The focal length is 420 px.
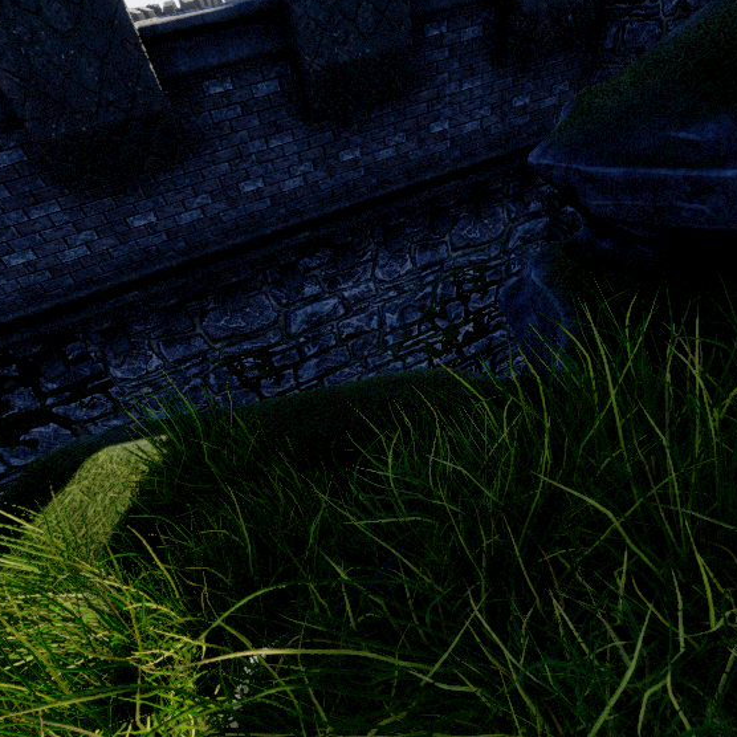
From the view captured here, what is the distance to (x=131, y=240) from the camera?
5591 millimetres

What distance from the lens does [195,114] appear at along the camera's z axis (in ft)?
16.5

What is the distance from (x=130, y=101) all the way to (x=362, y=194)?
3.27m

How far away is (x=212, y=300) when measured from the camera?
7116mm

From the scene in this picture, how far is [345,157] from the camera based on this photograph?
239 inches

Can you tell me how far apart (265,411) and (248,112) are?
151 inches

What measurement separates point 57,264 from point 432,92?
5.67 metres

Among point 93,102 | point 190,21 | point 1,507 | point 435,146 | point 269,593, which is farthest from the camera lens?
point 435,146

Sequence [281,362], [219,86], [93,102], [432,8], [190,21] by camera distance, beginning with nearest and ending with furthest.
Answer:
[93,102] < [190,21] < [219,86] < [432,8] < [281,362]

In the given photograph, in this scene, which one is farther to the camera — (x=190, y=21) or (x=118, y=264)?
(x=118, y=264)

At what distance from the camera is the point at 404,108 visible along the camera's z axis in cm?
600

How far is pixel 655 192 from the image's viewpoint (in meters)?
3.34

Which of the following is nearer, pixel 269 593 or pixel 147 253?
pixel 269 593

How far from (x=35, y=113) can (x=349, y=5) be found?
3473 millimetres

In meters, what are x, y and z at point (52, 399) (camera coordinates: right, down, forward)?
(-5.29, 0.50, 7.02)

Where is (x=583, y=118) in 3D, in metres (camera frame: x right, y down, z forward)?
(2.15, -2.51, 4.19)

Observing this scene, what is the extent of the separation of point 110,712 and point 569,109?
6634mm

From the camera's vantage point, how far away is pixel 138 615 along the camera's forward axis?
7.18 feet

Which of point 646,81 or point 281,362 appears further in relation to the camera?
point 281,362

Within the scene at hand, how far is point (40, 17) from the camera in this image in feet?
12.1

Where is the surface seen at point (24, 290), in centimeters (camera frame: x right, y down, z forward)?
(-450, -103, 543)

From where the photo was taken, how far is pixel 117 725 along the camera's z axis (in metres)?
2.08

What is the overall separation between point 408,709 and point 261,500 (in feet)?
6.18
